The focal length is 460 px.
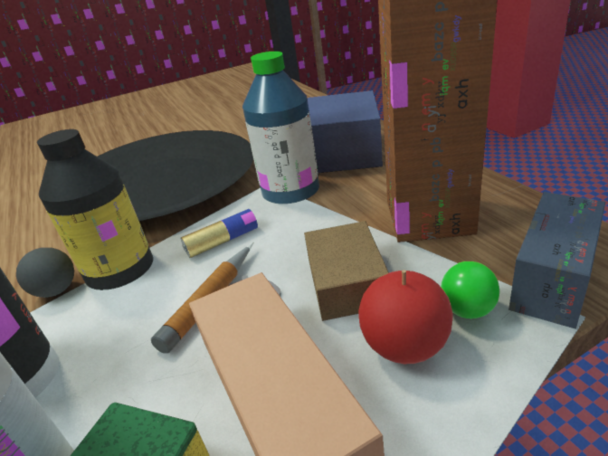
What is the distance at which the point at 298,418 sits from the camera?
9.06 inches

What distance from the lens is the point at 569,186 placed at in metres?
2.053

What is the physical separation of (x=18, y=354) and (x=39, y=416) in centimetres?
8.2

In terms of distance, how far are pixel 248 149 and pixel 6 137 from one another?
19.30 inches

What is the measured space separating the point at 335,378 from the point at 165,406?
0.123 m

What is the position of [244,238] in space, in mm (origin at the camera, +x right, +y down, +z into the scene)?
(-57, 10, 447)

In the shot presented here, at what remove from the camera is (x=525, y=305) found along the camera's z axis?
0.311 metres

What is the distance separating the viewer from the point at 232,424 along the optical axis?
11.06 inches

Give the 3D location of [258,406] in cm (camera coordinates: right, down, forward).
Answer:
(-2.3, 9.2, 23.9)

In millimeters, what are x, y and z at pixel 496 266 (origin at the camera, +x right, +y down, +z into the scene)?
(156, 31, 365)

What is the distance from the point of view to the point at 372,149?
1.713 ft

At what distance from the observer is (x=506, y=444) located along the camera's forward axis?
1135mm

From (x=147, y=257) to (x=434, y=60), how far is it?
0.966ft

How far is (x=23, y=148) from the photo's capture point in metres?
0.748

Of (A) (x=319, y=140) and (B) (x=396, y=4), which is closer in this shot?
(B) (x=396, y=4)

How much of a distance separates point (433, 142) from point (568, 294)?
145 millimetres

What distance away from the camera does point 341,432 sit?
22.0 cm

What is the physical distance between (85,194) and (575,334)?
368mm

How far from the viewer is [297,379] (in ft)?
0.819
